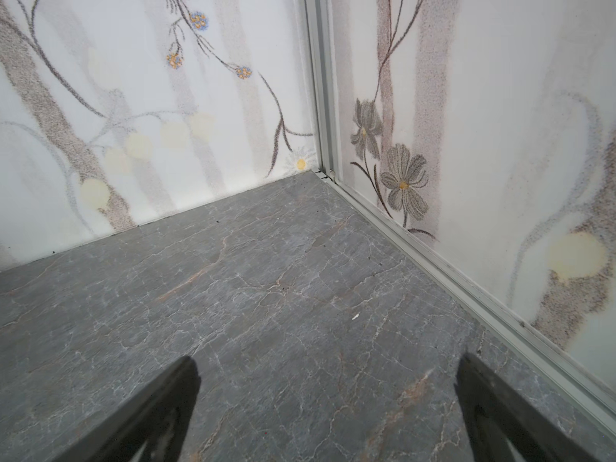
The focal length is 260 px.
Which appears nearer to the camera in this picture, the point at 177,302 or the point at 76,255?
the point at 177,302

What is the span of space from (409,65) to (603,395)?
1.168 feet

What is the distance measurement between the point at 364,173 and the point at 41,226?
51.6cm

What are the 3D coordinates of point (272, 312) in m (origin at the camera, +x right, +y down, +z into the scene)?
(-0.035, 0.077, 0.270)

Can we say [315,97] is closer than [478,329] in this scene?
No

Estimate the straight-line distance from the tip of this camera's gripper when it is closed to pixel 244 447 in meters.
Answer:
0.139

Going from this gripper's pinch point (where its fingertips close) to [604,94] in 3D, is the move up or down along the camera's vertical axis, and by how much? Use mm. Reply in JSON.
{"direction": "up", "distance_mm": 134}

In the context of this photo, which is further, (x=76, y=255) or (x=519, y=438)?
(x=76, y=255)

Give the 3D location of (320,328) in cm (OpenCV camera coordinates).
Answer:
(1.3, 8.6, 24.8)

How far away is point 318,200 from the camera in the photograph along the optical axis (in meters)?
0.420

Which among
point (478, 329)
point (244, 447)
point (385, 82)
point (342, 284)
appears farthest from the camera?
point (385, 82)

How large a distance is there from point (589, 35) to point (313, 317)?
0.286 meters

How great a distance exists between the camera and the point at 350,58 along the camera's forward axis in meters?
0.387

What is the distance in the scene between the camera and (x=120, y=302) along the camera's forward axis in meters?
0.309

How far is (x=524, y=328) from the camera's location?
0.273 metres

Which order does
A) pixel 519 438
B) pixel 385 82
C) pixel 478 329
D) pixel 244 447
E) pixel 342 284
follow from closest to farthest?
pixel 519 438, pixel 244 447, pixel 478 329, pixel 342 284, pixel 385 82

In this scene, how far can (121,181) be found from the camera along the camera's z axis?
0.431 m

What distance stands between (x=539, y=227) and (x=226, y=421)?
1.011 feet

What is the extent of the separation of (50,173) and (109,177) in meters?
0.066

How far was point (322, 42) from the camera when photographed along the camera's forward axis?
420 mm

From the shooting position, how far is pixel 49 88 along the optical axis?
35.4 cm

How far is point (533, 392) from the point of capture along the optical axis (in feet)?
0.601

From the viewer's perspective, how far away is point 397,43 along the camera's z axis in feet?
0.983

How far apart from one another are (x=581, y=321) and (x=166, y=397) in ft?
1.068

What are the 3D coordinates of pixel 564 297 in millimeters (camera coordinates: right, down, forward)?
(239, 58, 230)

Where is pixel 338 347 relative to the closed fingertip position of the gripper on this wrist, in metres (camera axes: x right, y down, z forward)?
(0.022, 0.047, 0.135)

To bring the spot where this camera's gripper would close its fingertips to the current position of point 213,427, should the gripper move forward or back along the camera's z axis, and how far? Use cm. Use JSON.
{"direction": "forward", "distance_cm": 10.3}
